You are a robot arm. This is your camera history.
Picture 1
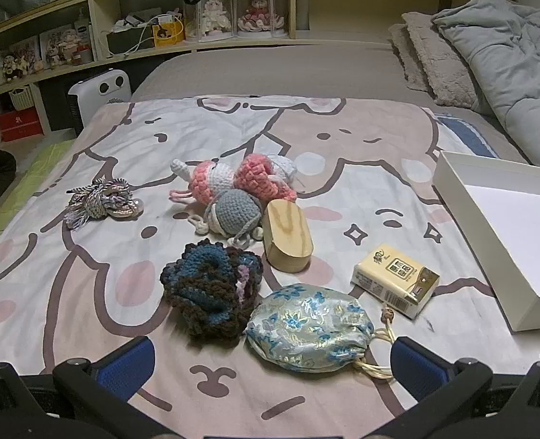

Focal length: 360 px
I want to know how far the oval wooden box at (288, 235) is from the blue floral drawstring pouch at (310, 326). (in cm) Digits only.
12.2
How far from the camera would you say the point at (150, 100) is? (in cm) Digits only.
72.2
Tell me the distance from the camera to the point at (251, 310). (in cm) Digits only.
30.0
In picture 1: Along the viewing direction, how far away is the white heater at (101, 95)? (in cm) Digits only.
106.5
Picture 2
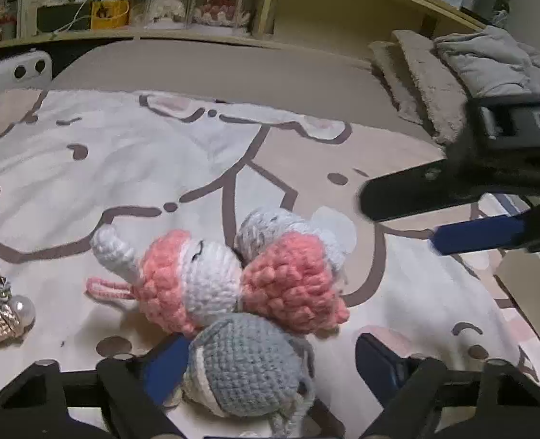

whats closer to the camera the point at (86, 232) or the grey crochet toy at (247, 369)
grey crochet toy at (247, 369)
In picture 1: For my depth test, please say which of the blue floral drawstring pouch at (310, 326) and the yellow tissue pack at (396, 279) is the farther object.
yellow tissue pack
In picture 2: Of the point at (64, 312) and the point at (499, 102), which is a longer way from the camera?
point at (64, 312)
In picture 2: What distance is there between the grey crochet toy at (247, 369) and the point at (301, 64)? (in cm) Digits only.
86.4
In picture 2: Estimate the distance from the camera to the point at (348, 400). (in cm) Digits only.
18.0
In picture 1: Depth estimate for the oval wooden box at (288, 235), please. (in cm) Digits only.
36.9
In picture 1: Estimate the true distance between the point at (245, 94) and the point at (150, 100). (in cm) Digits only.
21.2
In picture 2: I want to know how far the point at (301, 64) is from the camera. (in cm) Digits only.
86.6
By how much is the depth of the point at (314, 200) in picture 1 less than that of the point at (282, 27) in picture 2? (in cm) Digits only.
68.6
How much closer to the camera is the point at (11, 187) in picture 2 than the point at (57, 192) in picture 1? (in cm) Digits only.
20.6
